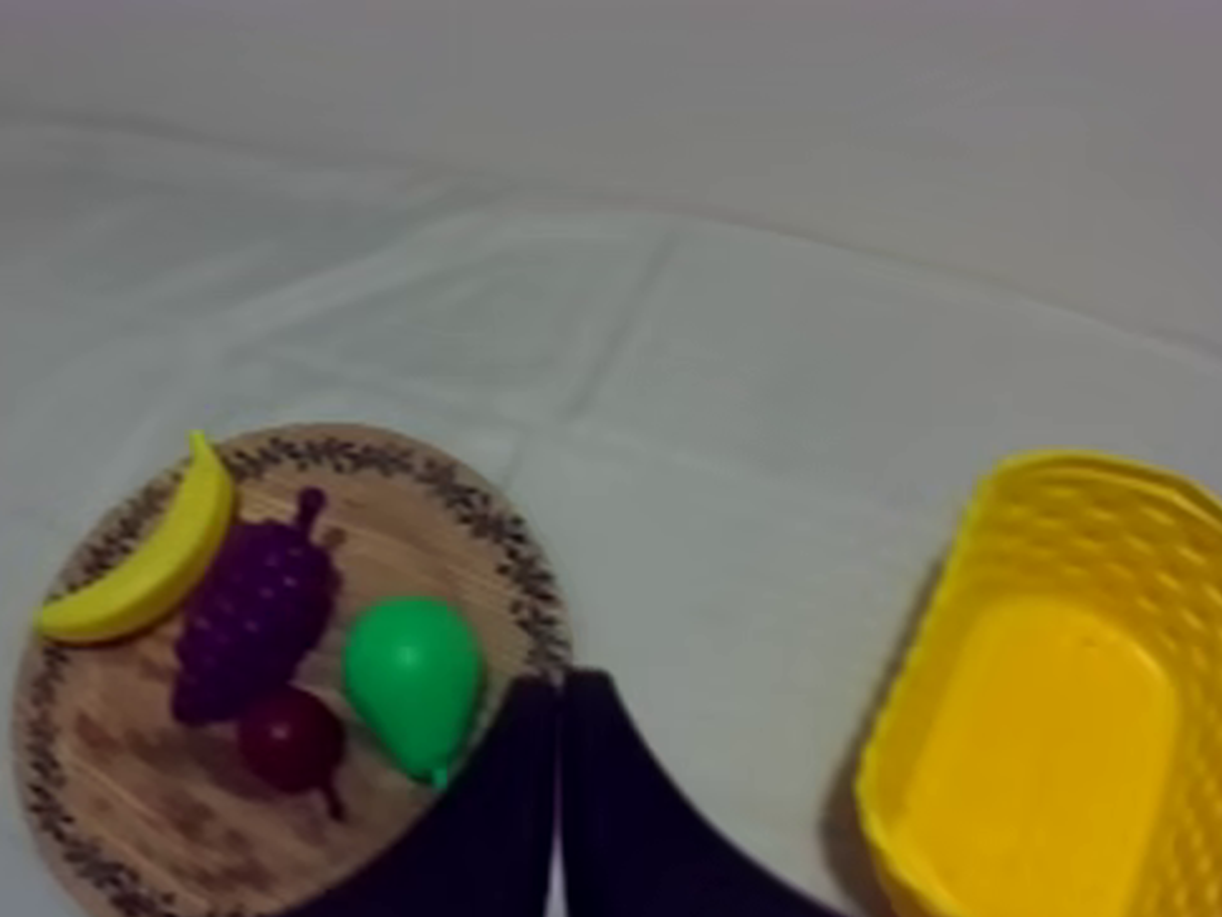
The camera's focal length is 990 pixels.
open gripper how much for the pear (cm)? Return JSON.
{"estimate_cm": 6}
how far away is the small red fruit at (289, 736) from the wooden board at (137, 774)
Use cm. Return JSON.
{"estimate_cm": 11}
